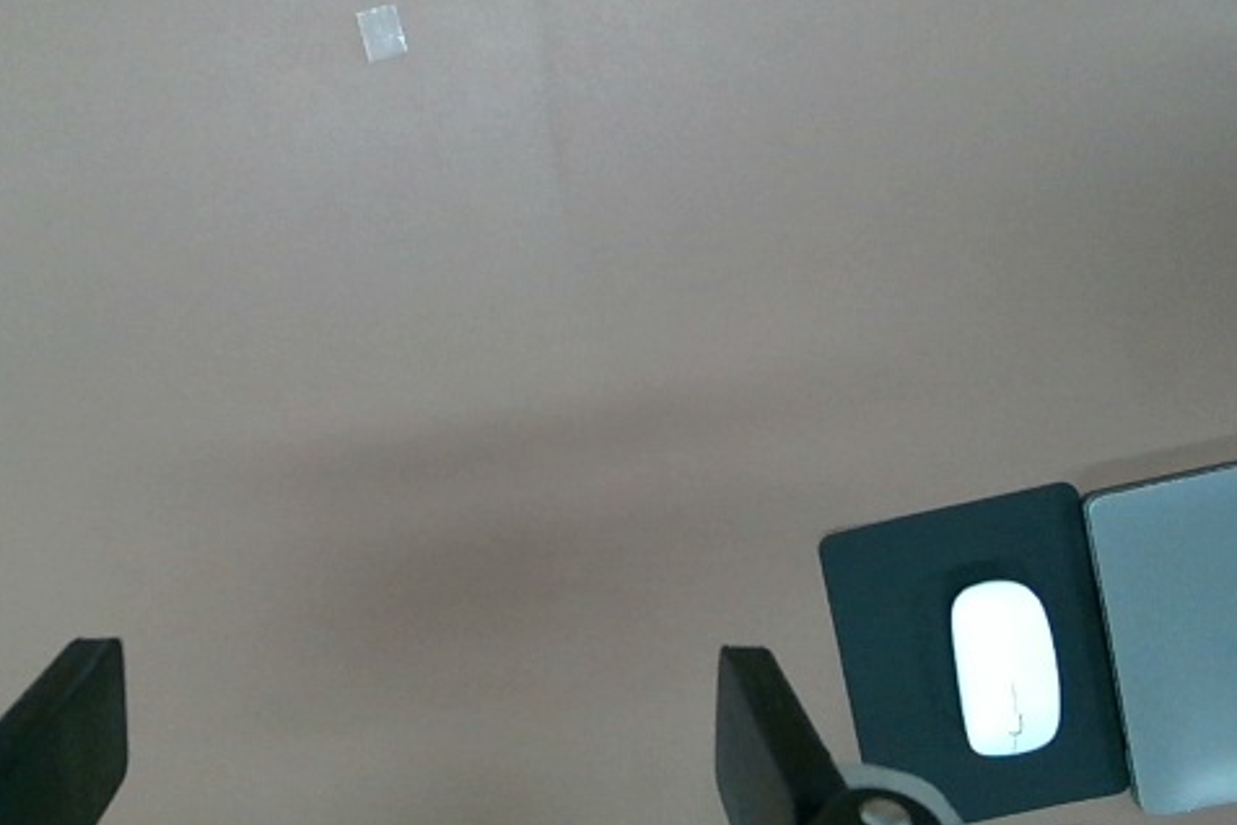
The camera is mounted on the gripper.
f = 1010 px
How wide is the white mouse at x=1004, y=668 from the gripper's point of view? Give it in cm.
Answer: I'd say 5.9 cm.
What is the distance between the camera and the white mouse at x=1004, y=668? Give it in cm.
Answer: Estimated at 61.6 cm.
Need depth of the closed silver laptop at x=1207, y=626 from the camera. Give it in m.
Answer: Depth: 0.615 m.
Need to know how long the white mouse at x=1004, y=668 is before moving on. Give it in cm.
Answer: That's around 11.1 cm.
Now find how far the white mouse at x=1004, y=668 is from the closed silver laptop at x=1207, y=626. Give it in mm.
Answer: roughly 127 mm
